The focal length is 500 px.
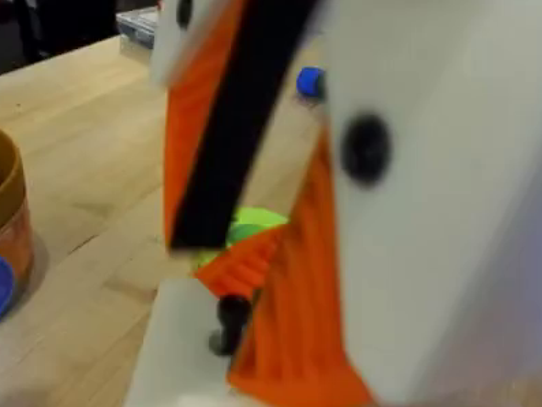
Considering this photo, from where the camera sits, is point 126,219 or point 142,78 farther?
point 142,78

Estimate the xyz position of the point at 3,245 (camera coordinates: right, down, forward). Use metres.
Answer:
(-0.166, 0.026, 0.317)

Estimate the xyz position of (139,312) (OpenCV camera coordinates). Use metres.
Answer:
(-0.095, 0.079, 0.362)

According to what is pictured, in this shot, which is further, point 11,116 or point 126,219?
point 11,116

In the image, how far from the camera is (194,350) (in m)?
0.14

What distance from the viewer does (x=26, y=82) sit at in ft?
2.13

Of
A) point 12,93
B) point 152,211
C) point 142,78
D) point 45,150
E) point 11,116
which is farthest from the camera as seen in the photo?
point 142,78

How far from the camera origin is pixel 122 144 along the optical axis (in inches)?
21.70

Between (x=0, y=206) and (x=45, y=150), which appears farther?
(x=45, y=150)

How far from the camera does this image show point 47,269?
1.275 feet

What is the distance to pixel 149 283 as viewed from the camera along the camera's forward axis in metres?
0.39

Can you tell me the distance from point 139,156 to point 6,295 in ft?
0.75

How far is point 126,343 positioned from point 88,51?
553mm

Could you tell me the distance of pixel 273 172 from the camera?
0.53m

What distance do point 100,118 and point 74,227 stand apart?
205mm

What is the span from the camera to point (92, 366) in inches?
12.69

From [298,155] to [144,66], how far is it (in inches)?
11.83

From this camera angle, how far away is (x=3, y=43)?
2.94 meters

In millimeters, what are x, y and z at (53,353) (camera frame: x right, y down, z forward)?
(-142, 98, 328)

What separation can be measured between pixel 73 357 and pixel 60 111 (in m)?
0.36

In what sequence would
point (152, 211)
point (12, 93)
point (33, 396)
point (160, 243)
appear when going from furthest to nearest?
point (12, 93) > point (152, 211) > point (160, 243) > point (33, 396)

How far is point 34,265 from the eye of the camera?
1.285 ft

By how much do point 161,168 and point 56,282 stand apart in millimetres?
175
